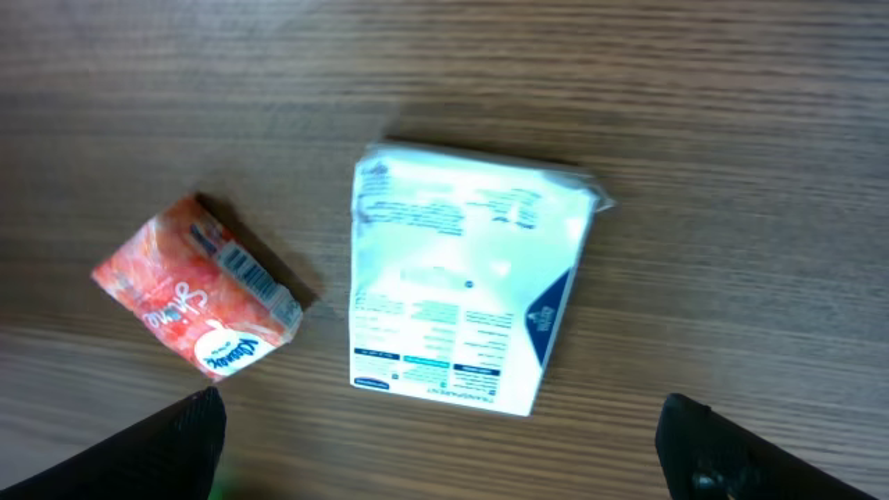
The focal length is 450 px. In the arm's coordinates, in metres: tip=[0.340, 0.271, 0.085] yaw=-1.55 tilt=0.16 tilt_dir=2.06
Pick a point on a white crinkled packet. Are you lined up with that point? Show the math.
White crinkled packet: at (474, 221)
Where the gripper would land: (470, 252)
Error right in the picture: about 0.001 m
Error up in the picture: about 0.012 m
Picture right, in the arm's axes = (cos(yaw), sin(yaw)) = (cos(-1.55), sin(-1.55)) = (0.021, -1.000)
Picture up, in the arm's axes = (-sin(yaw), cos(yaw)) = (1.000, 0.021)
Move = error right * picture right + error up * picture up = 0.001 * (0.021, -1.000) + 0.012 * (1.000, 0.021) = (0.012, -0.001) m
Goal = tip + move = (0.340, 0.271) + (0.012, -0.001) = (0.352, 0.270) m
Length of the move = sqrt(0.012^2 + (-0.001)^2) = 0.012 m
Lined up (within 0.02 m)? 0.012 < 0.02, so yes
